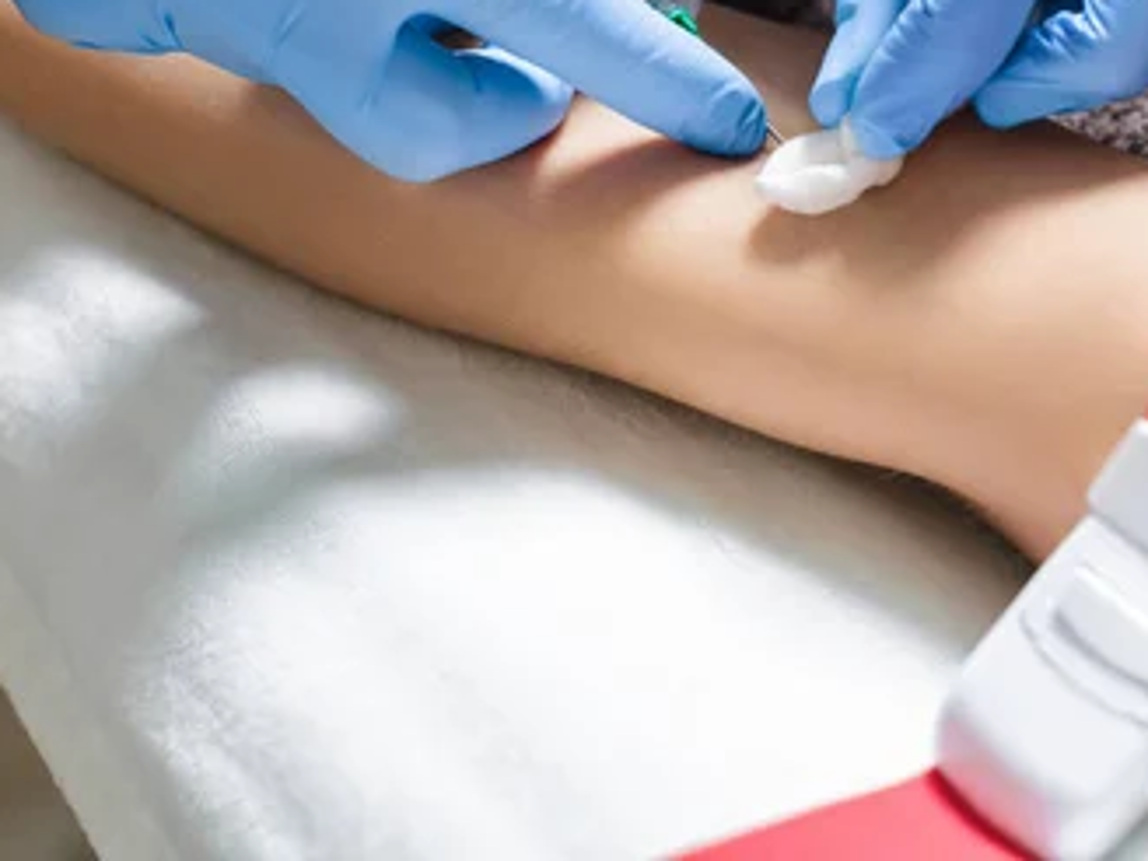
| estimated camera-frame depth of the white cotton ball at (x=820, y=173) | 0.43 meters |
